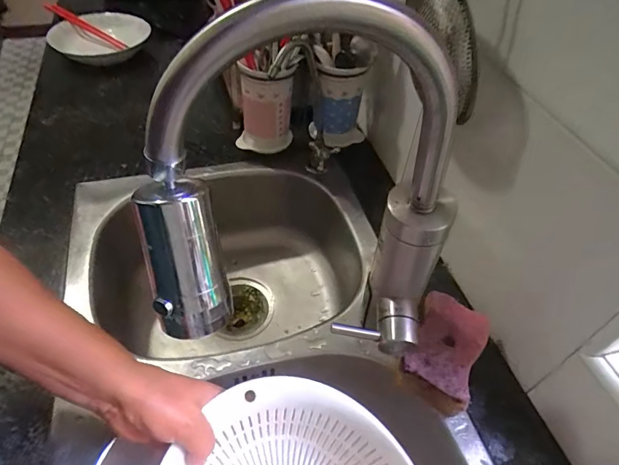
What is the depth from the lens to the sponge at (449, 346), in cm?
45.8
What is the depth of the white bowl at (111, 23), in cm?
93.4
